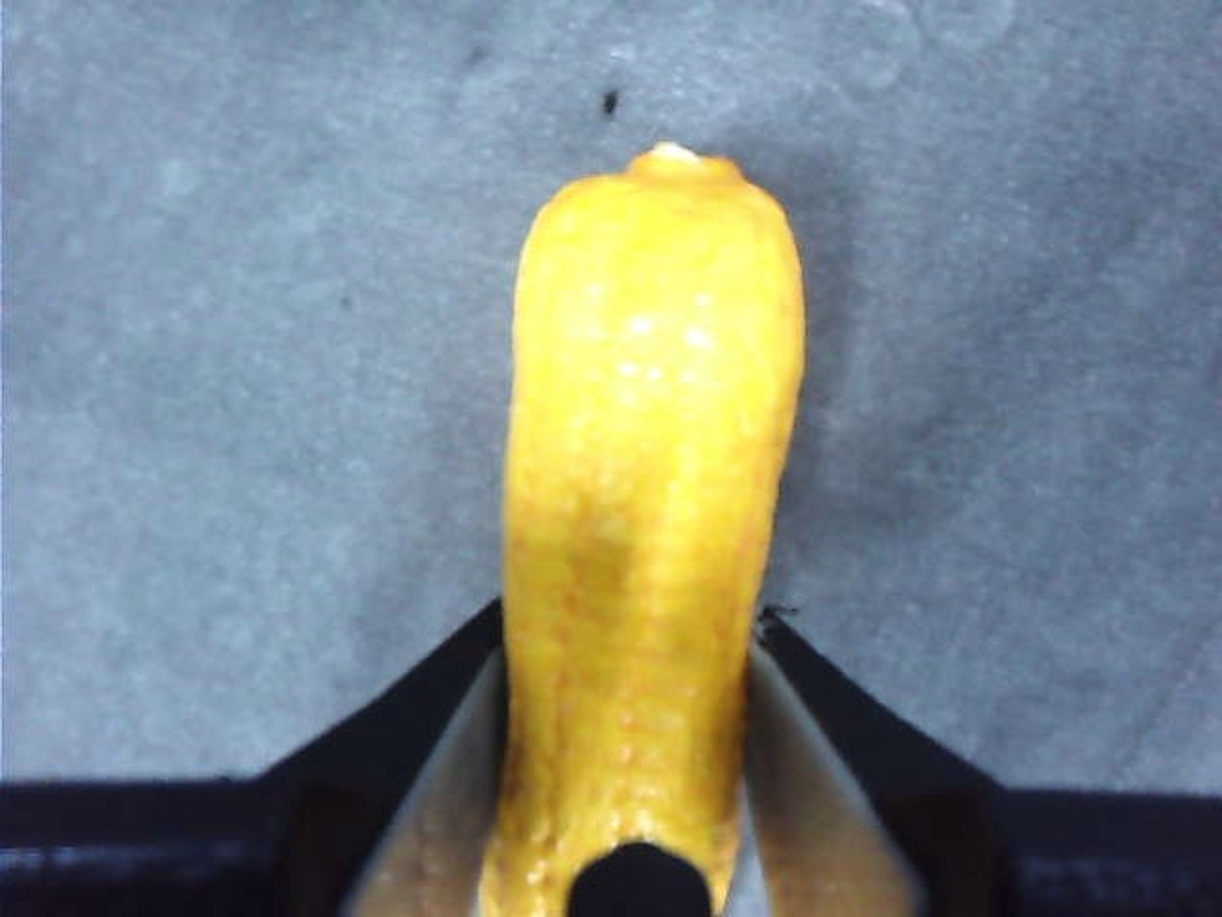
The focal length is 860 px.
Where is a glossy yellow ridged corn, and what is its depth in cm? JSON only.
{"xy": [659, 276], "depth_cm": 10.6}
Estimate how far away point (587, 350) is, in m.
0.11
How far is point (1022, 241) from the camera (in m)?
0.14
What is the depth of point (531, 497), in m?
0.11
